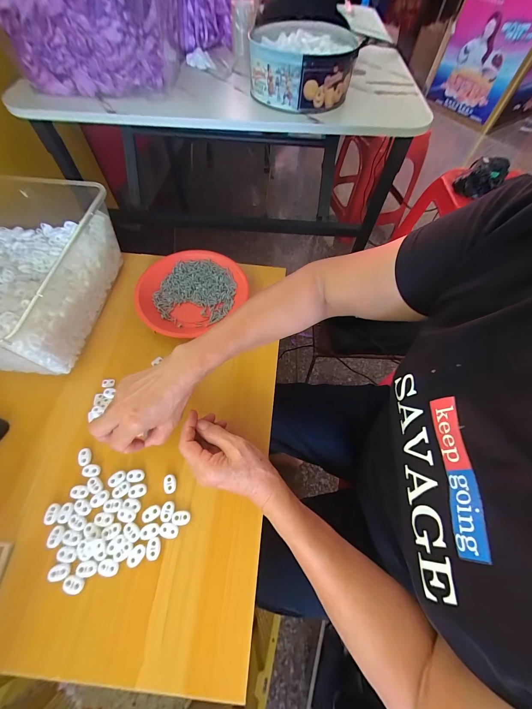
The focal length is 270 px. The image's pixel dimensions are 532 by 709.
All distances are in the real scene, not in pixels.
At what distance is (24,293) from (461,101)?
8.447 ft

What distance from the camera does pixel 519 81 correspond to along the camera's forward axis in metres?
1.57

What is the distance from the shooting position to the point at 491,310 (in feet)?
0.64

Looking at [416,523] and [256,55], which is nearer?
[416,523]

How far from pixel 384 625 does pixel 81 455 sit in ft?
1.29

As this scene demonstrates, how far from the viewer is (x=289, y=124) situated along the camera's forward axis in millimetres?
479

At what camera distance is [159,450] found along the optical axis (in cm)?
37.4

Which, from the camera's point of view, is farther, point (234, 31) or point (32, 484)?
point (234, 31)

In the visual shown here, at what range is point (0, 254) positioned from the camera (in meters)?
0.48

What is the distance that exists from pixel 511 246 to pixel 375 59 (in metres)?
0.71

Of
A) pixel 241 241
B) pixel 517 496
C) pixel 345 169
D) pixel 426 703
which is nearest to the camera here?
pixel 517 496

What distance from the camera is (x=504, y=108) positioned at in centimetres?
167.8

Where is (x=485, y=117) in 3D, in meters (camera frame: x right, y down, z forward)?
(1.360, -1.469, 1.681)

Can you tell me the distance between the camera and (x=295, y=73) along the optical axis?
45.1 cm

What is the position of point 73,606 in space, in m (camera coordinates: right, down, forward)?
(-0.209, 0.273, 0.294)

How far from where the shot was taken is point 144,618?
11.41 inches

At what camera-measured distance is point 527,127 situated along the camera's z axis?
177.2 cm

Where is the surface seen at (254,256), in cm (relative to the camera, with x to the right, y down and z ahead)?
(-5.7, -47.1, 130.6)

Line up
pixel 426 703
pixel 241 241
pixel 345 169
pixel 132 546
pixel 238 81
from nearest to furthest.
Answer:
pixel 426 703 < pixel 132 546 < pixel 238 81 < pixel 241 241 < pixel 345 169

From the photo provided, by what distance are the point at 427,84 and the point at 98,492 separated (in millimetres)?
2774

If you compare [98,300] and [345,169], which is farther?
[345,169]

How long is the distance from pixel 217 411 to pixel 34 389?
0.893 feet

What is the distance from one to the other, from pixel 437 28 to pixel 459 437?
2711 mm
